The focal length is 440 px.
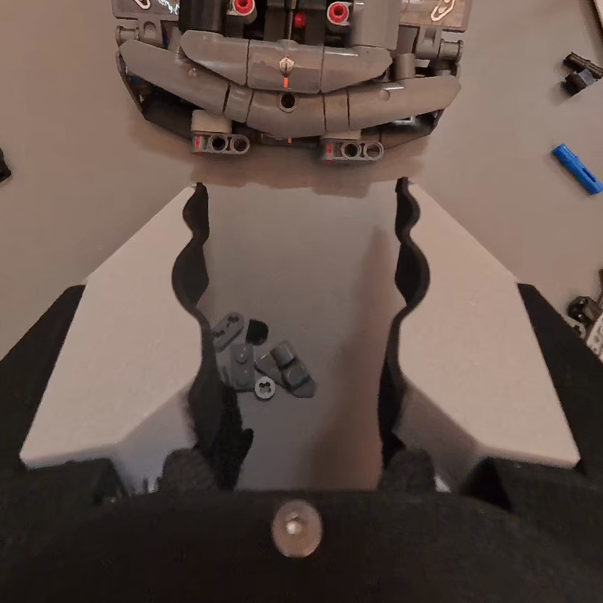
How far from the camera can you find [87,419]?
0.225 ft

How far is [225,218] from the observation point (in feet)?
0.553

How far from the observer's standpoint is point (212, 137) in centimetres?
15.3

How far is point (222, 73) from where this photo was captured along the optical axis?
5.04 inches

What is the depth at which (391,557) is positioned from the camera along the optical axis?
0.174 ft

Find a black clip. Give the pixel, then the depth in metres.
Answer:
(581, 71), 0.164 metres

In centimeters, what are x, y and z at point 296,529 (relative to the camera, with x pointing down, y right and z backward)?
(2.6, -0.1, -5.8)

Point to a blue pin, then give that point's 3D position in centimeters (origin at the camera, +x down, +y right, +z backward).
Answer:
(578, 169), at (-5.5, 11.0, -16.6)

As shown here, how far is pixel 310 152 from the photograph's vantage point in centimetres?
16.9

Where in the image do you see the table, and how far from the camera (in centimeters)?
(64, 44), 16.4 centimeters

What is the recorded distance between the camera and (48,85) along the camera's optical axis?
0.165 meters

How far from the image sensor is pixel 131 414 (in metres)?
0.069
